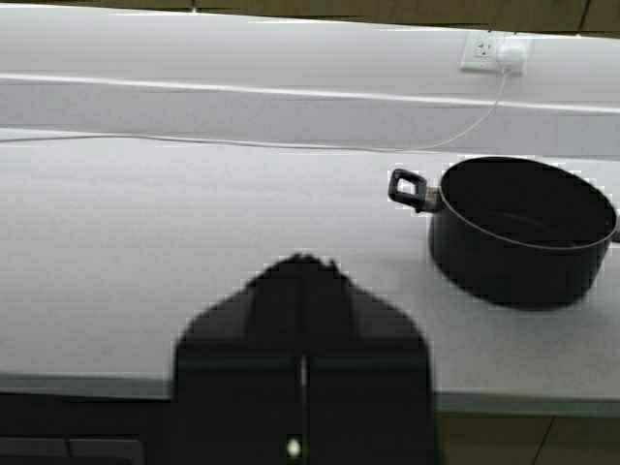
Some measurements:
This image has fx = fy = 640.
camera-to-point at [162, 99] distance:
105.9 cm
the point at [529, 354] distance from the point at [88, 102]:
79.2 cm
the point at [594, 45] depth estimate:
102.9 cm
the point at [170, 294] z distance from camera:
75.2 cm
measured distance the point at [162, 99] to the point at [170, 294]:
43.7 cm
3D distance between the point at [574, 225] and the point at [536, 124]:
27.7 cm
